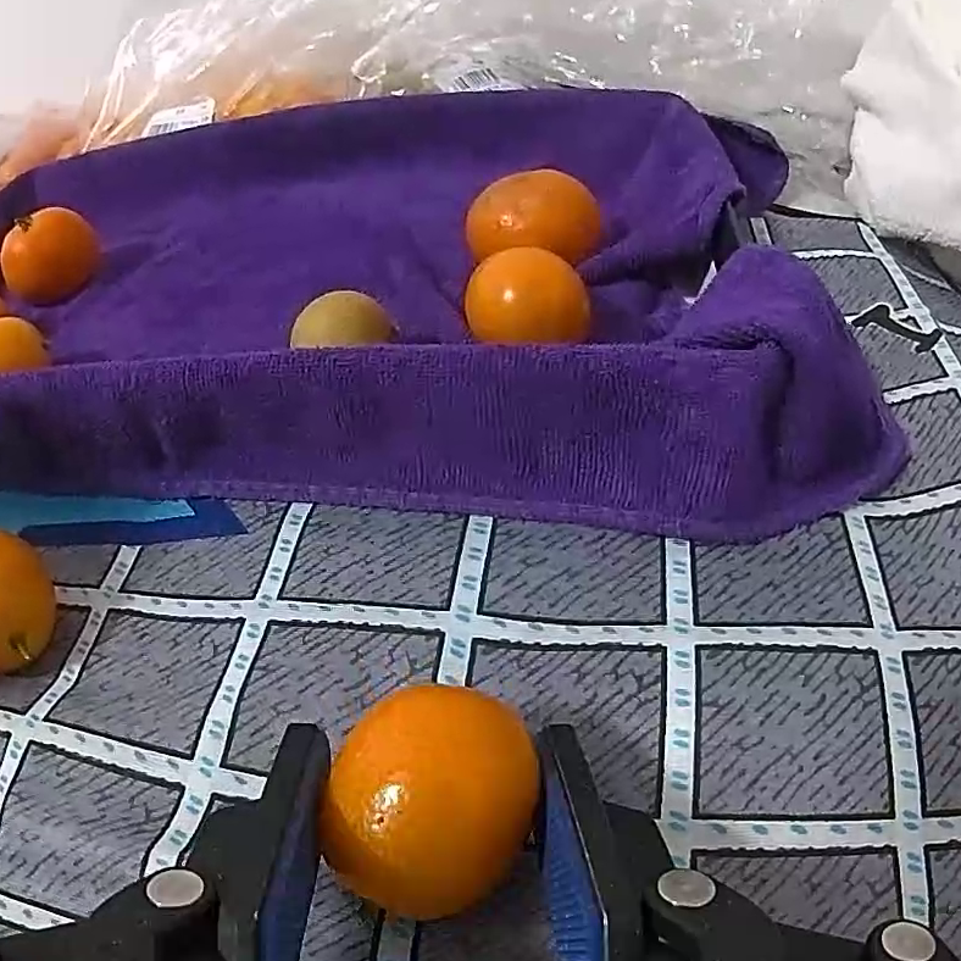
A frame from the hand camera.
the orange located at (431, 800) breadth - 1.2 inches
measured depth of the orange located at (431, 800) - 3.8 inches
